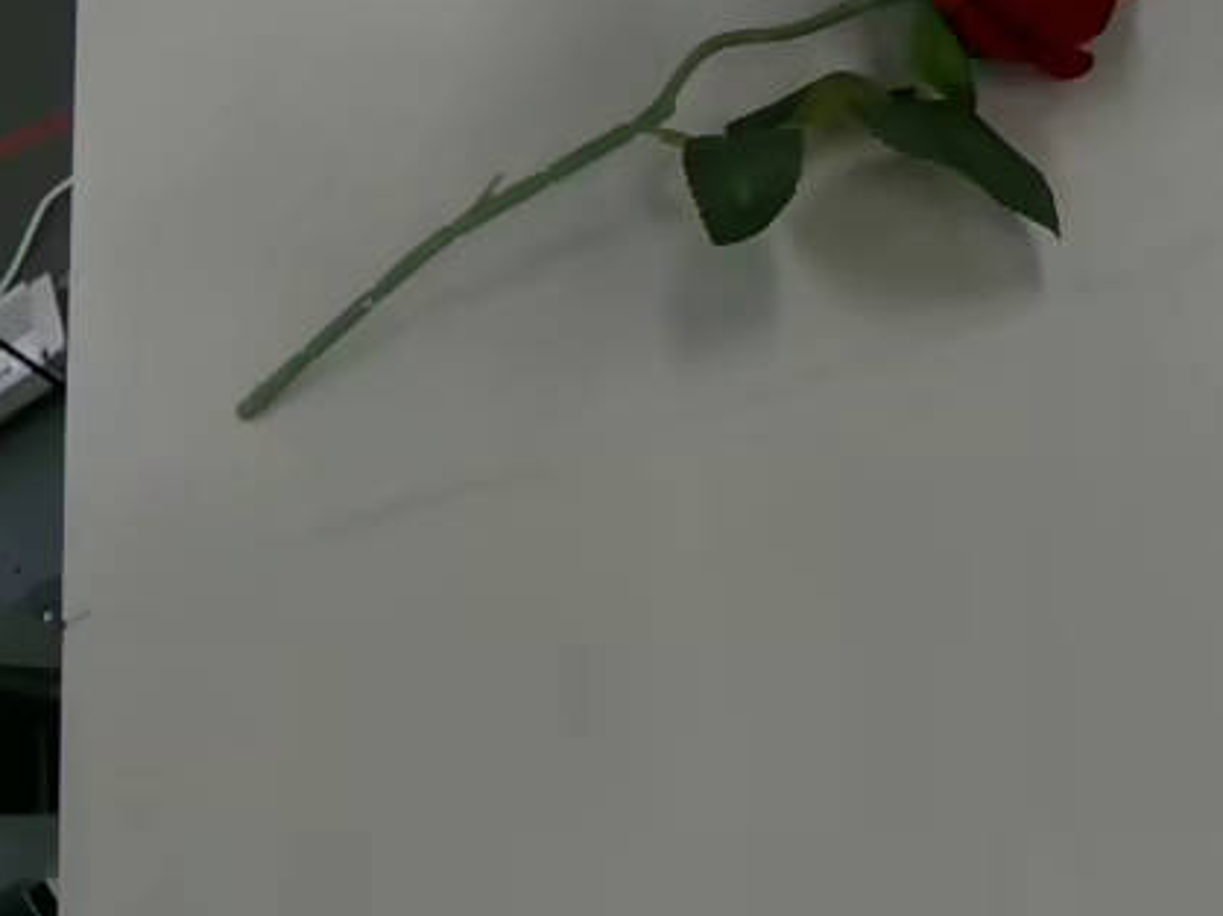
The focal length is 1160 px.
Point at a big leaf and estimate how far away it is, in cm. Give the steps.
Location: (735, 185)
Edge pixels: (693, 191), (798, 183)
Apparent size = sqrt((798 - 693)^2 + (191 - 183)^2) = 105 px
Physical size ≈ 2.8 cm
Depth = focal length * physical size / apparent size = 1160 * 2.8 / 105 = 30.9 cm
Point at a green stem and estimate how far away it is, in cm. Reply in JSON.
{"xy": [490, 206], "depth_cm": 37.4}
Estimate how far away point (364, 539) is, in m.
0.349
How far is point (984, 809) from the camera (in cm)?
26.5
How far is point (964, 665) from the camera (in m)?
0.278
